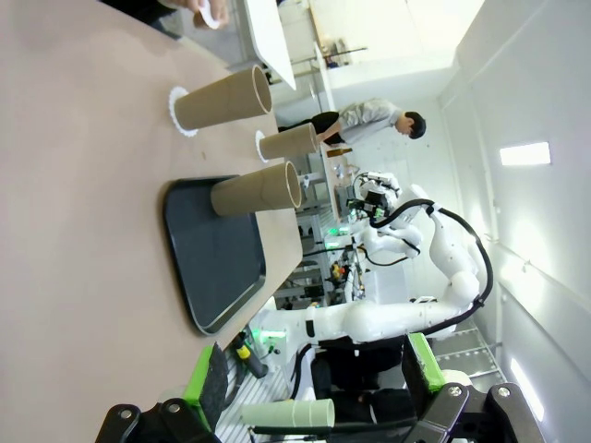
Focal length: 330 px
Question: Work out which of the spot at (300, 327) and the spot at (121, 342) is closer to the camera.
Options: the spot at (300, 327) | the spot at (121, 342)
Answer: the spot at (121, 342)

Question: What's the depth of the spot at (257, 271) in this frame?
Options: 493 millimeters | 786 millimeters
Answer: 786 millimeters

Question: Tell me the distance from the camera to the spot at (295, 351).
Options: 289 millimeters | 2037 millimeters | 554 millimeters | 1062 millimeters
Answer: 1062 millimeters

